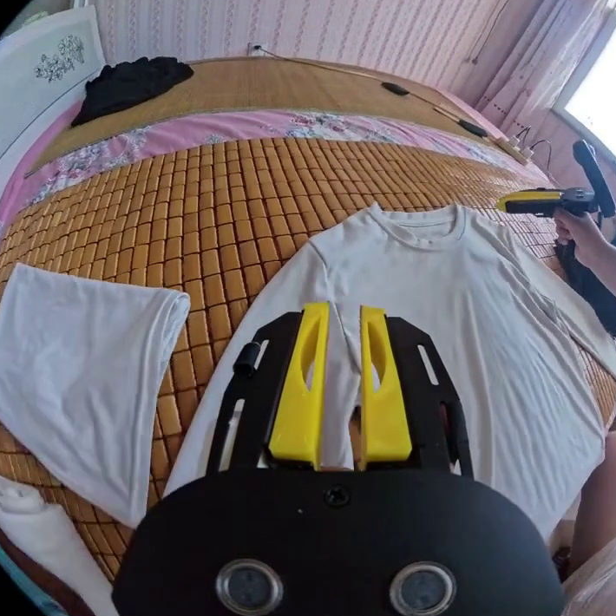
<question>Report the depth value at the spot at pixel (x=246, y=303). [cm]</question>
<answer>about 26.8cm</answer>
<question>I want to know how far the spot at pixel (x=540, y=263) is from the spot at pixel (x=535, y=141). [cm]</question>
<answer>about 165.0cm</answer>
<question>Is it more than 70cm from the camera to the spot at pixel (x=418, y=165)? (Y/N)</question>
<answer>N</answer>
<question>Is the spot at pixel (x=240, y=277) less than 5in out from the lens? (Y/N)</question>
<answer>N</answer>
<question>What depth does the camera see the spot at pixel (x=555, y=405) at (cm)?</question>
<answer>about 24.3cm</answer>
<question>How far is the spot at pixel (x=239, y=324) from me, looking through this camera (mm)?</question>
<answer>about 257mm</answer>
